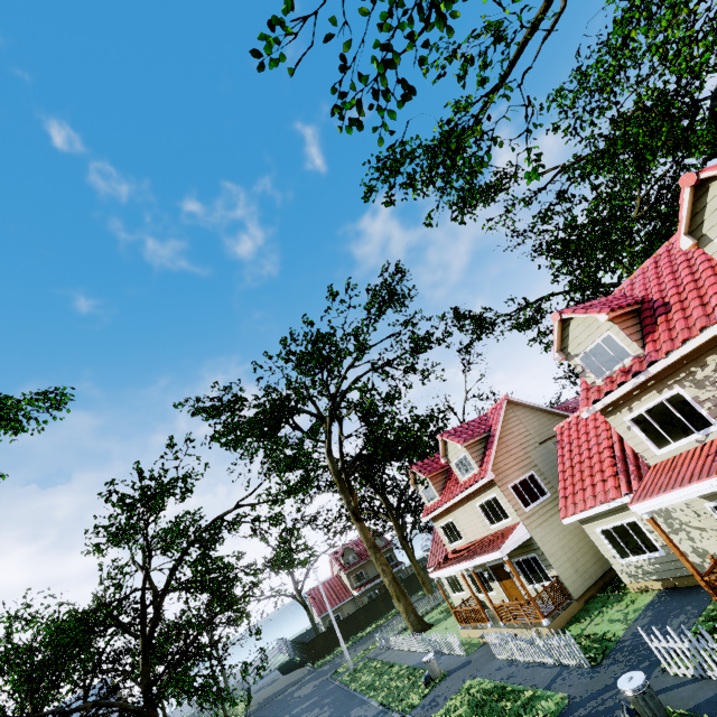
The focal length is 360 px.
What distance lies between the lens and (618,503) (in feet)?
43.3

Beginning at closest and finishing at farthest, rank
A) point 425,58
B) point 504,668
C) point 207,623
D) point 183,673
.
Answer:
point 425,58 < point 183,673 < point 504,668 < point 207,623

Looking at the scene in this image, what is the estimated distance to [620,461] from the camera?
44.7 feet

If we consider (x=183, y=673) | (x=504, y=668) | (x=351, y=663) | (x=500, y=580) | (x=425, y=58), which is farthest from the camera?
(x=351, y=663)

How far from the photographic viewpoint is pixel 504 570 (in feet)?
62.6

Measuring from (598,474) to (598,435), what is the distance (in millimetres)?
1833

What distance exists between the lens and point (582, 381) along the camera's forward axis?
1341cm

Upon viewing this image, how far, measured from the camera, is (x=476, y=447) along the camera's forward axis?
1947 cm

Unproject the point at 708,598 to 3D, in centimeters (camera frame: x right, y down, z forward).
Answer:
(1081, 742, 1107)

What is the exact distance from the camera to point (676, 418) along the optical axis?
10.7 m

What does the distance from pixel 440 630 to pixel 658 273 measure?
24.8m

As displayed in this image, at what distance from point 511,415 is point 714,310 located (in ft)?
40.8

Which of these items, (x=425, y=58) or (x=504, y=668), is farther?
(x=504, y=668)

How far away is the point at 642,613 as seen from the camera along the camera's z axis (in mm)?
12391

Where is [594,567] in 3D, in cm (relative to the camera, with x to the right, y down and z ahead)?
(1088, 964, 1655)

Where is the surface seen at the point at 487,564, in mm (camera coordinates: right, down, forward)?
(7230, 11487, 20031)

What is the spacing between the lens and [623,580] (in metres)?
14.3

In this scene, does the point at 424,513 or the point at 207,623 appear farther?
the point at 424,513

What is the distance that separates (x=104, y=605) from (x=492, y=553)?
1676cm

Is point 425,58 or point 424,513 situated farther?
point 424,513

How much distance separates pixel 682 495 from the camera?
30.2ft

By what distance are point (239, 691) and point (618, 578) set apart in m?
60.8

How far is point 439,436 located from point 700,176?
15.2m
